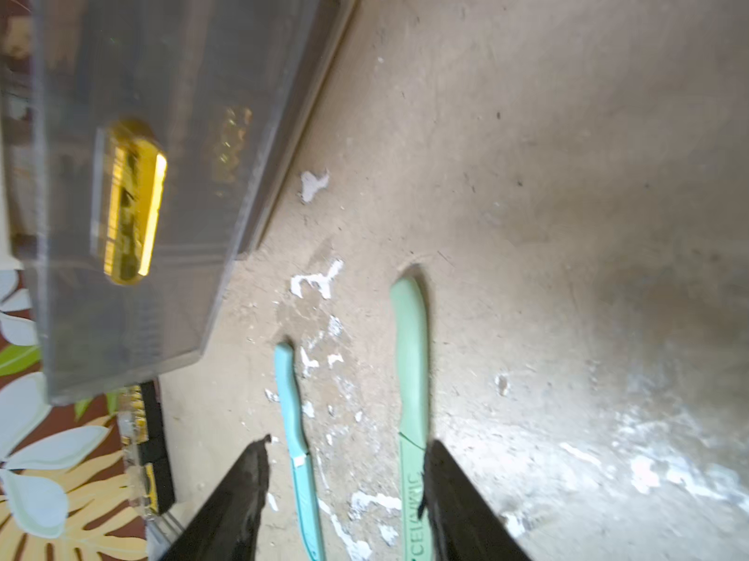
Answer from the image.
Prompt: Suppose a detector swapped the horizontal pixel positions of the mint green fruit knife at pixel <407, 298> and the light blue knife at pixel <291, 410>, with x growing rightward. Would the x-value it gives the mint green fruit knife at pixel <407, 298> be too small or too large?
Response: too small

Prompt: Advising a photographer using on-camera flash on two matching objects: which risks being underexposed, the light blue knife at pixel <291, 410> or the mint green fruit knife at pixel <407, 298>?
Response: the light blue knife

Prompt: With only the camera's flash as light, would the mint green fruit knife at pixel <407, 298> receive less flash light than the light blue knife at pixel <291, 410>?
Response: no

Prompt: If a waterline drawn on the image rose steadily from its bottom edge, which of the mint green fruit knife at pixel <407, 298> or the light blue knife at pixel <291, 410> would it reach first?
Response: the light blue knife

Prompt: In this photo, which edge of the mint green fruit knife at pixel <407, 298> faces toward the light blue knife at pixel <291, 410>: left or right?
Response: left

